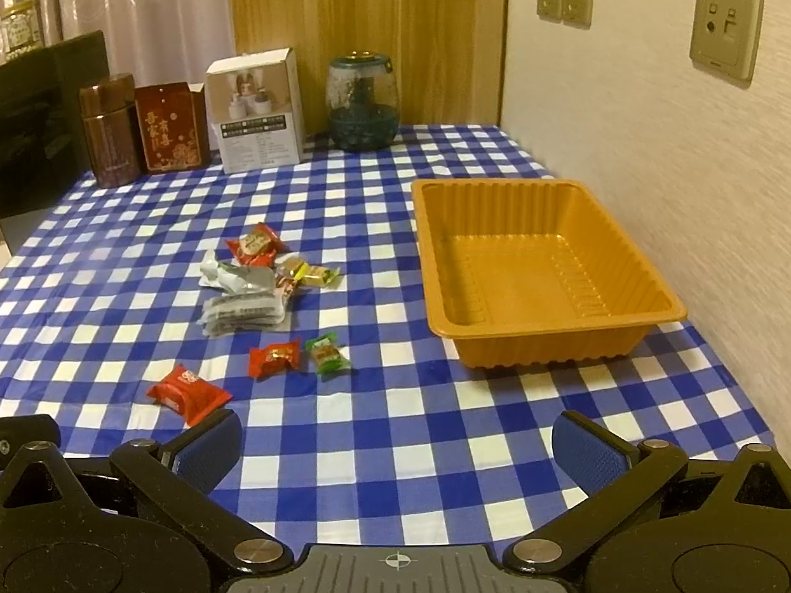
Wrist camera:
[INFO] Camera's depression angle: 37 deg
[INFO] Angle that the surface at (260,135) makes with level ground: 89 deg
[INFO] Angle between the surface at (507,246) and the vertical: 88 deg
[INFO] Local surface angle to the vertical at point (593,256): 14 deg
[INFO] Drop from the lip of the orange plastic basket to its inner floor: 63 mm
